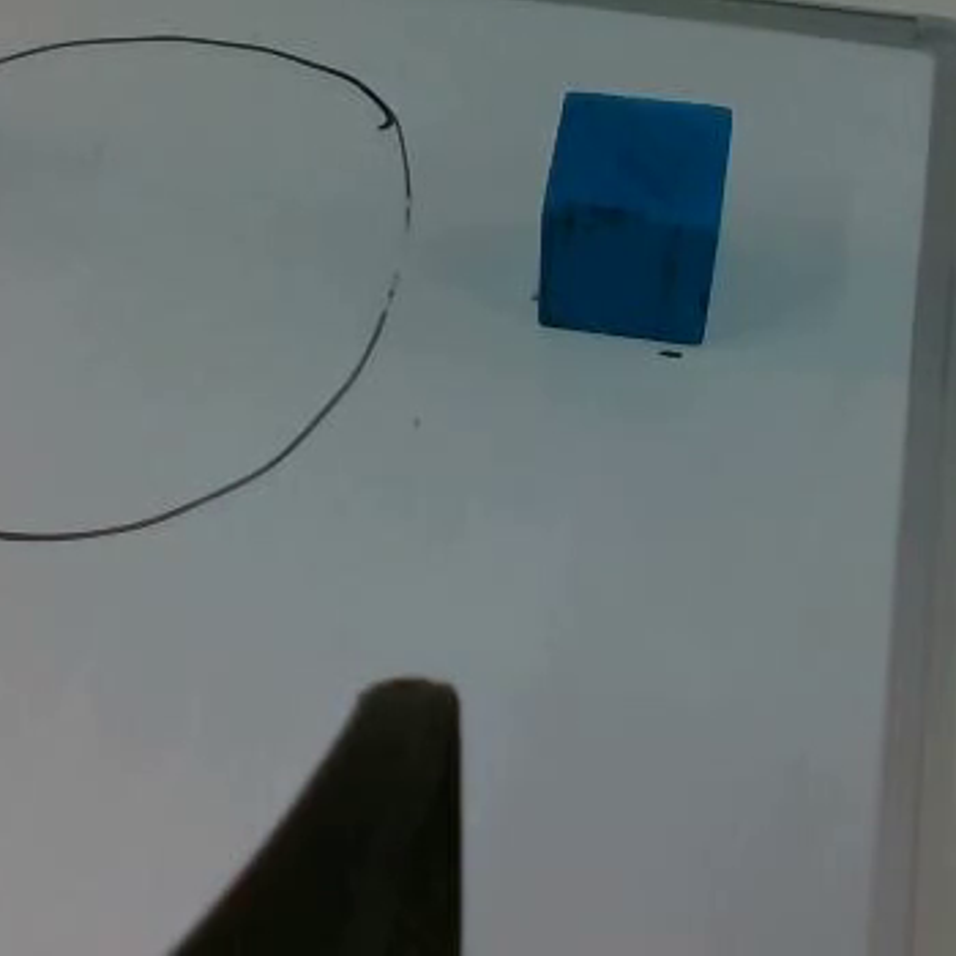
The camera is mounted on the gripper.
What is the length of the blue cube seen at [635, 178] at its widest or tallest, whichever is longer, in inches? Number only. 2.6
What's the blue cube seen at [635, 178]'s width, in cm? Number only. 4.8
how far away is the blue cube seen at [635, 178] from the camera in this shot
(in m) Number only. 0.455
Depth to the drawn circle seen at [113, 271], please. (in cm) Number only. 50.4
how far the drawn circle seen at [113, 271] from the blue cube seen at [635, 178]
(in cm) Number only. 16.4
